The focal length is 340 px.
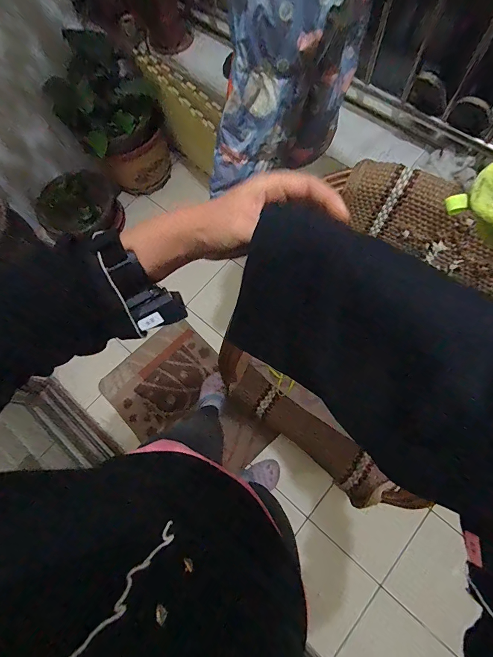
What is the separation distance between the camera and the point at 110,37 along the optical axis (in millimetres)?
1075

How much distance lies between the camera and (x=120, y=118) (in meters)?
1.207

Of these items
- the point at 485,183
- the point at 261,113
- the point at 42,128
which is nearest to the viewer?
the point at 485,183

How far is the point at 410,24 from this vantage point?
100.5 centimetres

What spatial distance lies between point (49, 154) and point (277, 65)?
128.9cm

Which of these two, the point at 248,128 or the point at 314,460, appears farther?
the point at 314,460

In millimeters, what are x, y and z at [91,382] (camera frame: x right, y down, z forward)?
(-624, 219, 1358)

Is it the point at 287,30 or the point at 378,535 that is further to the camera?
the point at 378,535

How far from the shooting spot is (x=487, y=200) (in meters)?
0.300

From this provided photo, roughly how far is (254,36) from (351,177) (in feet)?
1.347

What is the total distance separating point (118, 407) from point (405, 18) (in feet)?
5.285

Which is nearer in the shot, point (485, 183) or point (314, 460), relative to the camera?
point (485, 183)

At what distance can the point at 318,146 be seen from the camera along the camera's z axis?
1.868ft

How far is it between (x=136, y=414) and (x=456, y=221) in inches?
47.74

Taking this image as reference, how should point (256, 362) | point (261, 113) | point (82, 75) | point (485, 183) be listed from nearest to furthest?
point (485, 183) → point (261, 113) → point (256, 362) → point (82, 75)

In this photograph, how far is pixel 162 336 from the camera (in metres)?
1.403

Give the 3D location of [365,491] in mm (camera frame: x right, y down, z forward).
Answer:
(289, 397, 824)

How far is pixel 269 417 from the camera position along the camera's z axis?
1305mm

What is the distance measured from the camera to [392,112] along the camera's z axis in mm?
984

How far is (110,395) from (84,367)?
0.155 meters

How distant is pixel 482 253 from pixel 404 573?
107.9cm

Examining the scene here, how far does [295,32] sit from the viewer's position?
12.90 inches

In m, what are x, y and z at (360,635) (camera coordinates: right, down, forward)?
(0.376, 1.012, 1.116)
